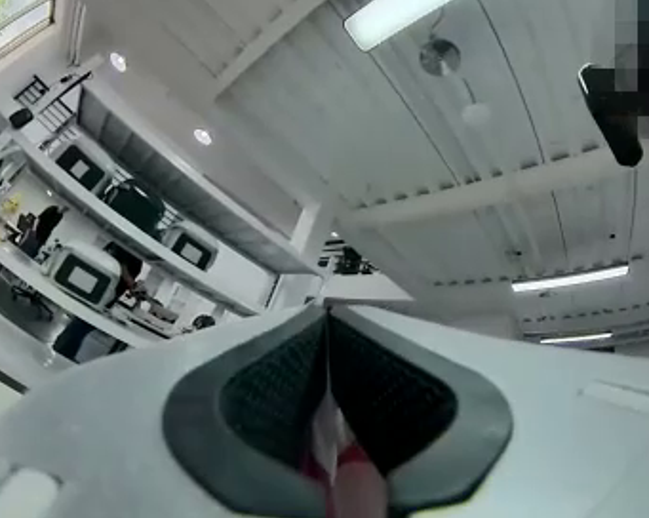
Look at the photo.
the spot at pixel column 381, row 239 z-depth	3.7 m
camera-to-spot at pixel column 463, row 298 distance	4.8 m
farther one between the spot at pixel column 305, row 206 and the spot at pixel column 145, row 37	the spot at pixel column 305, row 206
